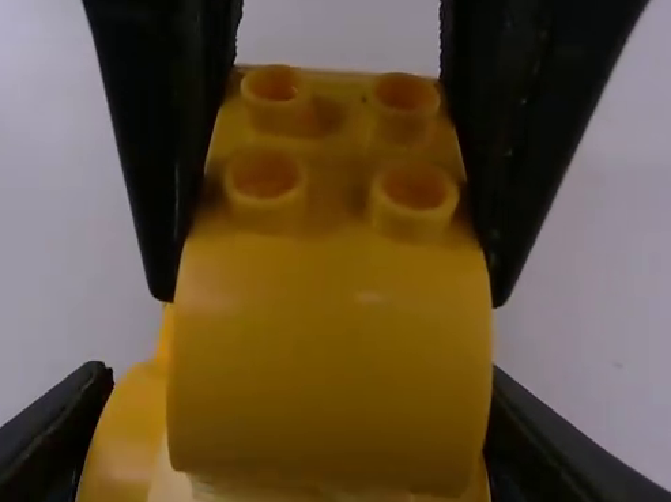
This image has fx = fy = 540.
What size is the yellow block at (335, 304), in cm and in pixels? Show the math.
True span: about 5.0 cm
Opposite edges: (322, 483), (352, 74)
Span in pixels = sqrt((352 - 322)^2 + (483 - 74)^2) = 410 px
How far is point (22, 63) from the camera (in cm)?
17.6
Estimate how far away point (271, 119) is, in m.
0.067
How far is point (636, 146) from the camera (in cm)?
15.4
